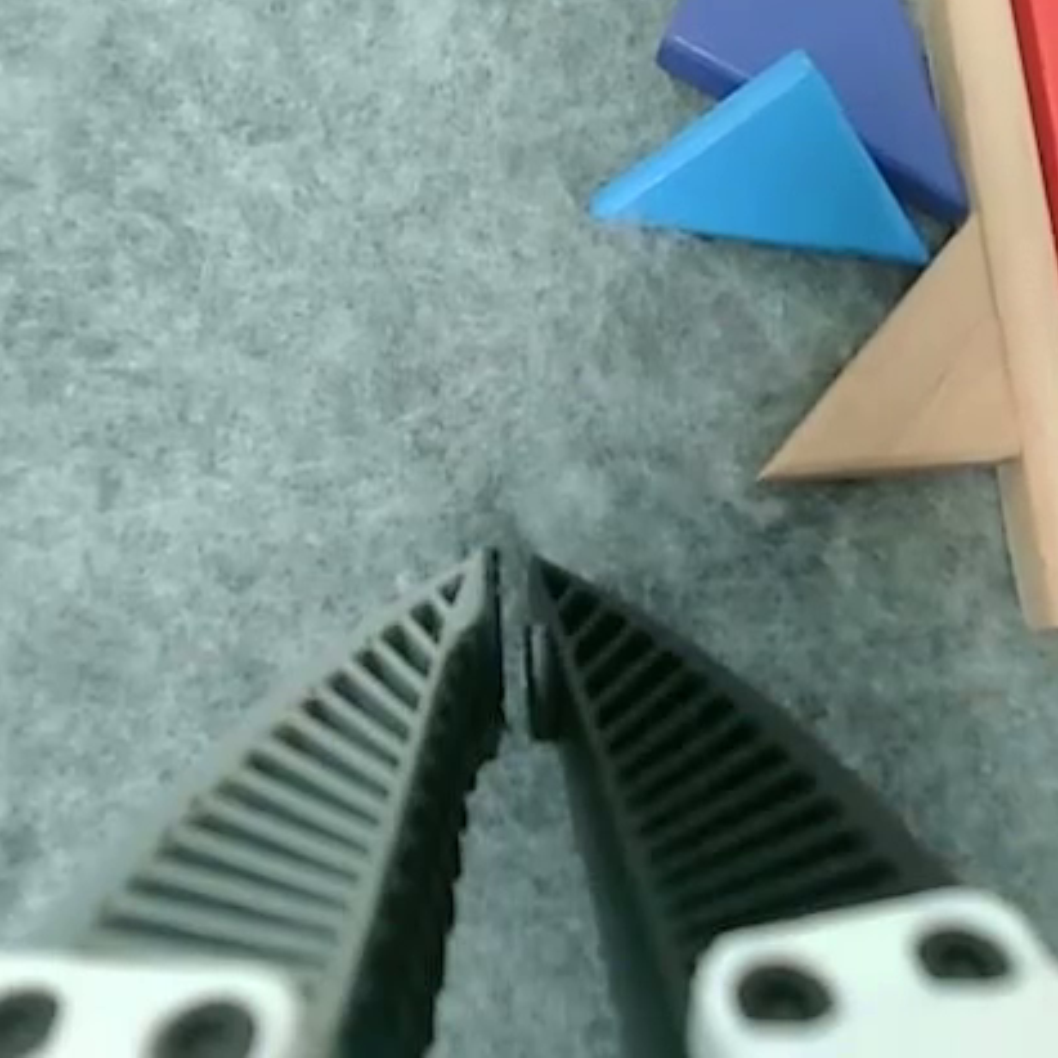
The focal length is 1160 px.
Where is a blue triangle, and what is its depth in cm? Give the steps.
Position in the image: (770, 171)
Opposite edges: (757, 240), (782, 57)
Apparent size = sqrt((782 - 757)**2 + (240 - 57)**2) = 185 px
Actual size ~ 2.4 cm
Depth = focal length * actual size / apparent size = 1160 * 2.4 / 185 = 15.0 cm
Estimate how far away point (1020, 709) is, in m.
0.149
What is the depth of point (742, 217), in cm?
15.5
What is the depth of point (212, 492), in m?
0.145
